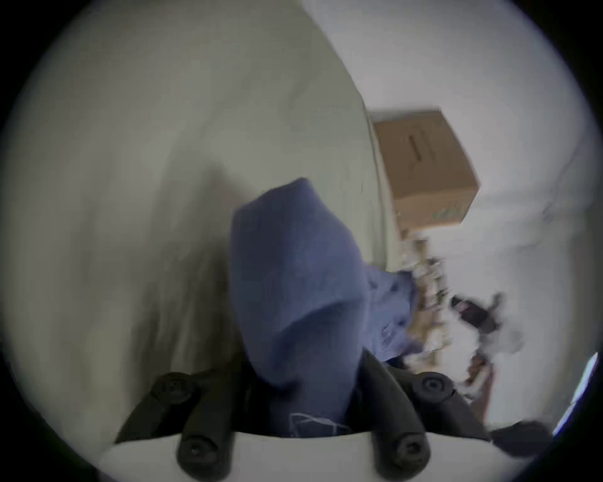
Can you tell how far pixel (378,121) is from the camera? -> 92.7 cm
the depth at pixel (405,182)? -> 83.5 cm
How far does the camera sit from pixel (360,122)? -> 54.4 cm
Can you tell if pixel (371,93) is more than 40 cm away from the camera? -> yes
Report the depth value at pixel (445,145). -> 73.0 cm
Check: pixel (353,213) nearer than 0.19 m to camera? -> no
